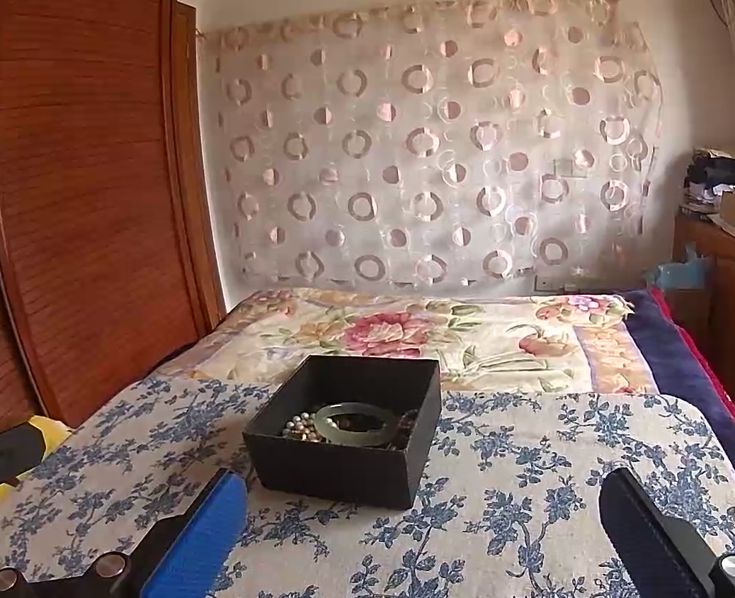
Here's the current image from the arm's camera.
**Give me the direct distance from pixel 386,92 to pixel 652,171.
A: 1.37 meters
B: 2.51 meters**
A: 1.37 meters

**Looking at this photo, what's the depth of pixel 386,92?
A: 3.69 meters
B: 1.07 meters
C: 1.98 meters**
C: 1.98 meters

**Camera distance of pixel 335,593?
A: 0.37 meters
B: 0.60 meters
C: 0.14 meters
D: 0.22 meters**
D: 0.22 meters

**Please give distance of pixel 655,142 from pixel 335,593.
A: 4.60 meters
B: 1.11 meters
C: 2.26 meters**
C: 2.26 meters

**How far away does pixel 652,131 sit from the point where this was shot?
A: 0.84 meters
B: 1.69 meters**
B: 1.69 meters

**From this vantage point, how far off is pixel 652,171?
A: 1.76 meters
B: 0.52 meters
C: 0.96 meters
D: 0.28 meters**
A: 1.76 meters

